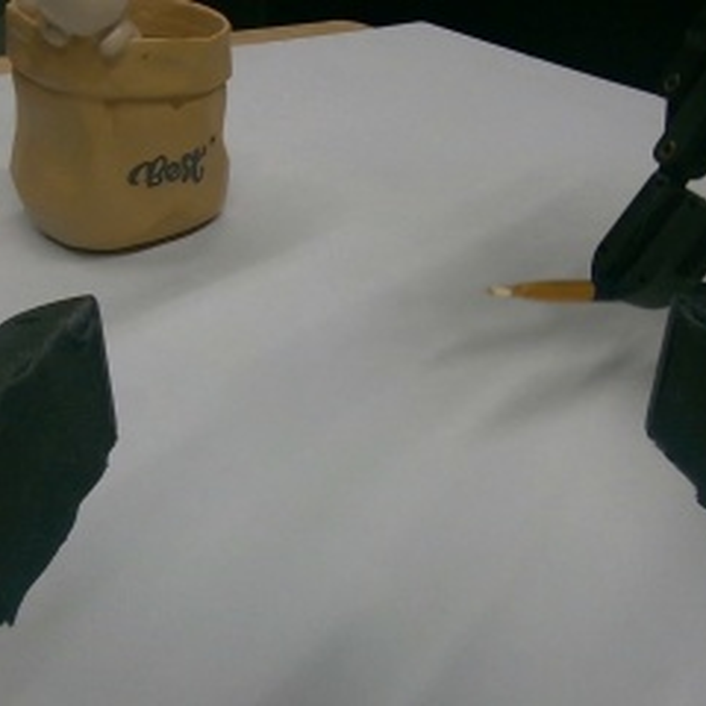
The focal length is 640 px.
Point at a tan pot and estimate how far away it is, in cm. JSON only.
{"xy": [119, 125], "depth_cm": 21.7}
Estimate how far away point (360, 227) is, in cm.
29.1
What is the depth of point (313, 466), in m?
0.18
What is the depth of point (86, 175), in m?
0.22
